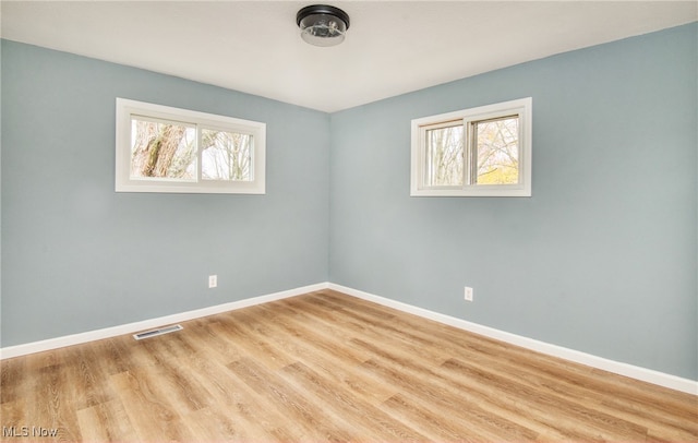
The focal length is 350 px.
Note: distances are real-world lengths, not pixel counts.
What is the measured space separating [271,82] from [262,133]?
26.9 inches

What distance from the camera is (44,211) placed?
8.91 feet

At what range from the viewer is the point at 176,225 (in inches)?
134

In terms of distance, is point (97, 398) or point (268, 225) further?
point (268, 225)

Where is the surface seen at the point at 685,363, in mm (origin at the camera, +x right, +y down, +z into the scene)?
(2194, 928, 2252)

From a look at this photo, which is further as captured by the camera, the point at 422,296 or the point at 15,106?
the point at 422,296

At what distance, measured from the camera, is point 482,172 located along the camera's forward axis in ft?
10.8

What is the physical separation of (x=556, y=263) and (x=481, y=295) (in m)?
0.71

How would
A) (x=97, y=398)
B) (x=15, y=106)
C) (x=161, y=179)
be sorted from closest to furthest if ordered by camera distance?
1. (x=97, y=398)
2. (x=15, y=106)
3. (x=161, y=179)

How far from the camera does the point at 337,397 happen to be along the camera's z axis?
215 cm

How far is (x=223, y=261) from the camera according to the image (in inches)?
148

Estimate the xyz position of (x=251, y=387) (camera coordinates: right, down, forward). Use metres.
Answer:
(-0.64, 1.09, 2.26)

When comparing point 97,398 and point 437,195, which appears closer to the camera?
point 97,398

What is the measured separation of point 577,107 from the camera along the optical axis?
2.63 meters

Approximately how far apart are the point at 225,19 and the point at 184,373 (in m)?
2.43

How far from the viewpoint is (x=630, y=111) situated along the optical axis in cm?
241

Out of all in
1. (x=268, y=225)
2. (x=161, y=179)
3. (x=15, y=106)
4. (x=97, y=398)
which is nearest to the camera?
(x=97, y=398)

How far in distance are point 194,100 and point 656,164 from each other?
12.8 ft

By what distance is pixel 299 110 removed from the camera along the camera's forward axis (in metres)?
4.36

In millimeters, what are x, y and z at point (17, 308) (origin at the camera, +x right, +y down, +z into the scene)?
(-2526, 662, 2635)

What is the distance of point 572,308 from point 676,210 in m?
0.96

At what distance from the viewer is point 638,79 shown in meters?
2.39

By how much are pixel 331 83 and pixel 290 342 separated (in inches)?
99.3
